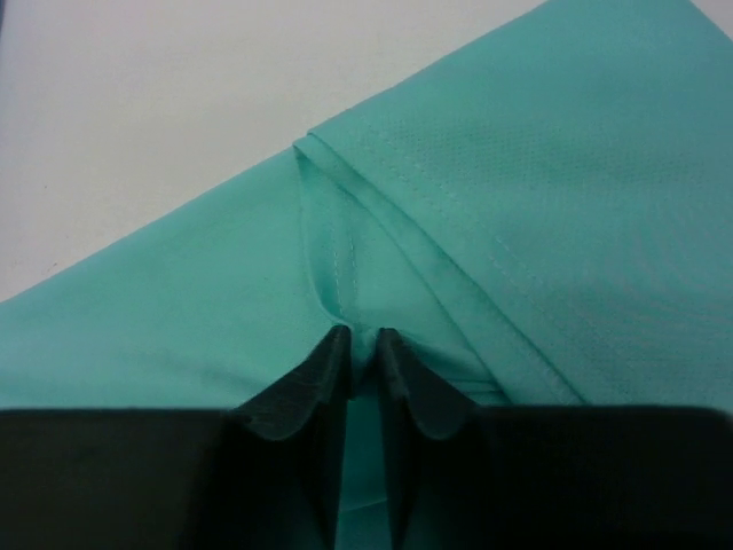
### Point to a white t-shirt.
I can't tell, because I don't see any white t-shirt.

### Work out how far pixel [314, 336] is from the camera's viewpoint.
~6.2 inches

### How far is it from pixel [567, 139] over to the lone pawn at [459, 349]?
I can't answer that: there isn't a lone pawn in the photo.

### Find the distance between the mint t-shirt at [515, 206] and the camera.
~5.6 inches

